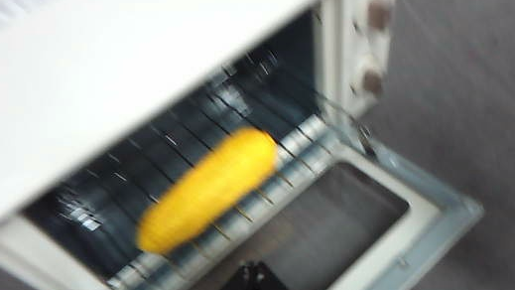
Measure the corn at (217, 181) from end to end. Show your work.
Real span ≈ 14.3 cm
Edge pixels: (139, 247), (270, 138)
Span in the image = √((270 - 139)² + (247 - 138)²) = 170 px
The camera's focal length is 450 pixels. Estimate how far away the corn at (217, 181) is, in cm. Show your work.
Distance = focal length × real span / span in the image = 450 × 14.3 / 170 = 37.9 cm
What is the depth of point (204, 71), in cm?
28.7
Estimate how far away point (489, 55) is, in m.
0.53
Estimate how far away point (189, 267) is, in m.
0.42
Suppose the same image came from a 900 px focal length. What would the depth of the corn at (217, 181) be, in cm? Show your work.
Distance = focal length × real span / span in the image = 900 × 14.3 / 170 = 75.7 cm
